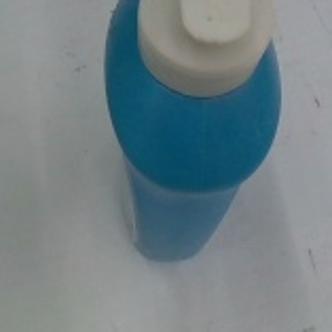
A straight line from the point at x=301, y=276 to the white cap at x=208, y=11 would be 217 millimeters long.
For the white cap at x=208, y=11 versus the point at x=313, y=225, closer to the camera is the white cap at x=208, y=11.
Between the point at x=153, y=60 and the point at x=301, y=276, the lens is nearest to the point at x=153, y=60.
Taking depth into account, the point at x=123, y=216 and the point at x=288, y=83 are 145 millimeters apart.
